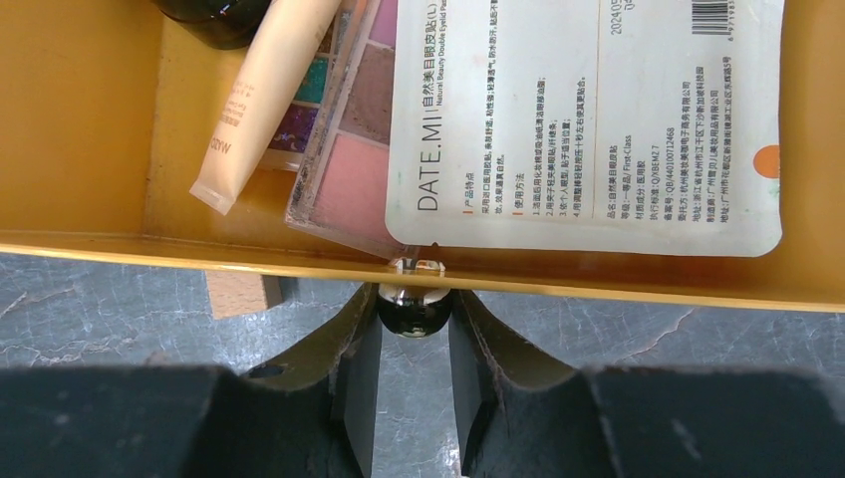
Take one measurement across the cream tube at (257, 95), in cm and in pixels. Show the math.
True size ≈ 1.7 cm
Opposite edges: (235, 84), (286, 109)
Size in the image = √((286 - 235)² + (109 - 84)²) = 57 px
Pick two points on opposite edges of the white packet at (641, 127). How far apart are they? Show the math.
True size ≈ 11.3 cm
Opposite edges: (393, 126), (778, 128)
Size in the image = √((778 - 393)² + (128 - 126)²) = 385 px
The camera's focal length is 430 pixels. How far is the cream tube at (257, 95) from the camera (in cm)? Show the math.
Distance = focal length · true size / size in the image = 430 · 1.7 / 57 = 12.8 cm
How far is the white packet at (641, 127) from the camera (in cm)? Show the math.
Distance = focal length · true size / size in the image = 430 · 11.3 / 385 = 12.6 cm
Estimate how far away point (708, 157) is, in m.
0.124
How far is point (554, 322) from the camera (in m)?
0.263
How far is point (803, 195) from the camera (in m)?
0.116
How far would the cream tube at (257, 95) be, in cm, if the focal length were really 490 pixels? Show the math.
Distance = focal length · true size / size in the image = 490 · 1.7 / 57 = 14.6 cm
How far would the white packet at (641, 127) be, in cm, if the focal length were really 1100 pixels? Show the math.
Distance = focal length · true size / size in the image = 1100 · 11.3 / 385 = 32.3 cm
